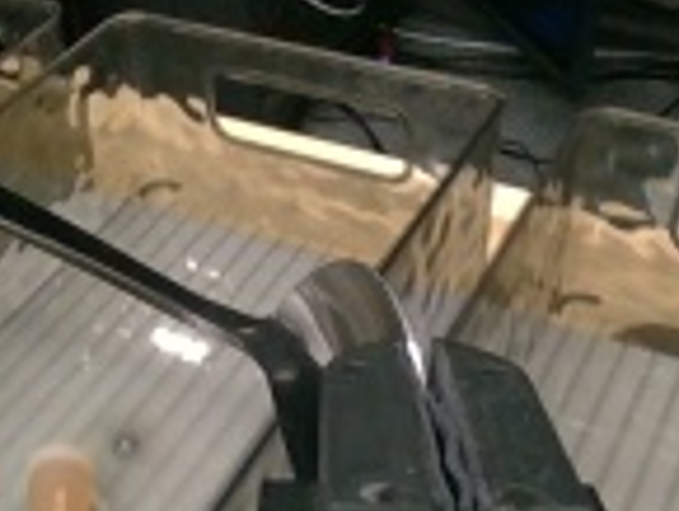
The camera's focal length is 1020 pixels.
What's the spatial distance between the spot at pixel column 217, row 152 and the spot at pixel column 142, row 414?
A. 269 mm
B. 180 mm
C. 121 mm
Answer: C
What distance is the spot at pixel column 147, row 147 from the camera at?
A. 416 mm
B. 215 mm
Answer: A
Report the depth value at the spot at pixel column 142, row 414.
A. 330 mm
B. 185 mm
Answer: A
